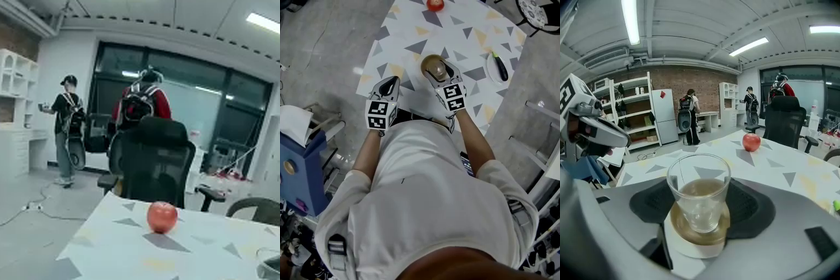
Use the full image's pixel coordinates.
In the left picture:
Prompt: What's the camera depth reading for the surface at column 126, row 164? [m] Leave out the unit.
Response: 1.32

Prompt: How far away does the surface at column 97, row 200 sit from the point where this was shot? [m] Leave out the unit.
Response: 2.58

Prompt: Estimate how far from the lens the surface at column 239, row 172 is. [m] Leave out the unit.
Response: 3.75

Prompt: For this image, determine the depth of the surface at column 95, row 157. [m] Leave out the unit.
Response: 3.98

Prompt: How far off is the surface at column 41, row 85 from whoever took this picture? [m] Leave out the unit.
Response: 4.03

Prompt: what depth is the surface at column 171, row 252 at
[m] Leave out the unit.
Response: 0.37

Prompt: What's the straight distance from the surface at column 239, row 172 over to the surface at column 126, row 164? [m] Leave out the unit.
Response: 3.25

